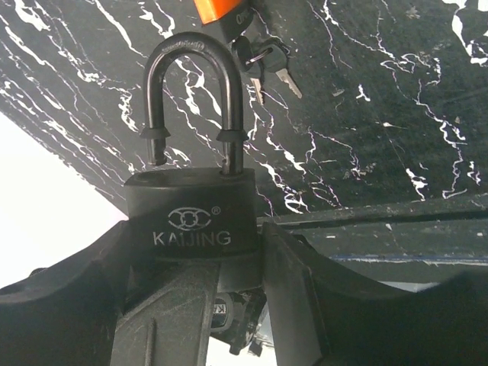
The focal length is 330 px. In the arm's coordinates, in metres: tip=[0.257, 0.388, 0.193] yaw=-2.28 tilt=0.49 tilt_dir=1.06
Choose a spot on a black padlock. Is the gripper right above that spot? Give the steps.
Black padlock: at (191, 205)
Going straight down, the gripper lands at: (186, 225)
Gap right in the picture ≈ 0.005 m
Gap up in the picture ≈ 0.024 m
Picture right, in the arm's axes = (cos(yaw), sin(yaw)) = (cos(-2.28), sin(-2.28)) = (-0.651, -0.759)
Picture up, in the arm's axes = (-sin(yaw), cos(yaw)) = (0.759, -0.651)
Move = gap right · picture right + gap up · picture up = 0.005 · (-0.651, -0.759) + 0.024 · (0.759, -0.651) = (0.015, -0.019) m
Goal = tip + move = (0.257, 0.388) + (0.015, -0.019) = (0.272, 0.369) m
Distance to move = √(0.015² + (-0.019)²) = 0.024 m
Lined up (within 0.02 m)? 0.024 ≥ 0.02, so no
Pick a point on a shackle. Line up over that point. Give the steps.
Shackle: at (188, 42)
Going straight down, the gripper lands at: (186, 225)
Gap right in the picture ≈ -0.016 m
Gap up in the picture ≈ 0.065 m
Picture right, in the arm's axes = (cos(yaw), sin(yaw)) = (cos(-2.28), sin(-2.28)) = (-0.651, -0.759)
Picture up, in the arm's axes = (-sin(yaw), cos(yaw)) = (0.759, -0.651)
Move = gap right · picture right + gap up · picture up = -0.016 · (-0.651, -0.759) + 0.065 · (0.759, -0.651) = (0.060, -0.030) m
Goal = tip + move = (0.257, 0.388) + (0.060, -0.030) = (0.317, 0.358) m
Distance to move = √(0.060² + (-0.030)²) = 0.067 m
Lined up already (within 0.02 m)? 0.067 ≥ 0.02, so no
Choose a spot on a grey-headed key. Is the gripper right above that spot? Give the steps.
Grey-headed key: at (274, 60)
Going straight down, the gripper lands at: (186, 225)
Gap right in the picture ≈ -0.015 m (measured in the arm's xy plane; from this camera angle, the point appears right of the landing spot)
Gap up in the picture ≈ -0.022 m (measured in the arm's xy plane; from this camera angle, the point appears above the landing spot)
Picture right, in the arm's axes = (cos(yaw), sin(yaw)) = (cos(-2.28), sin(-2.28)) = (-0.651, -0.759)
Picture up, in the arm's axes = (-sin(yaw), cos(yaw)) = (0.759, -0.651)
Move = gap right · picture right + gap up · picture up = -0.015 · (-0.651, -0.759) + (-0.022) · (0.759, -0.651) = (-0.007, 0.026) m
Goal = tip + move = (0.257, 0.388) + (-0.007, 0.026) = (0.250, 0.414) m
Distance to move = √((-0.007)² + 0.026²) = 0.027 m
Lined up (within 0.02 m)? 0.027 ≥ 0.02, so no
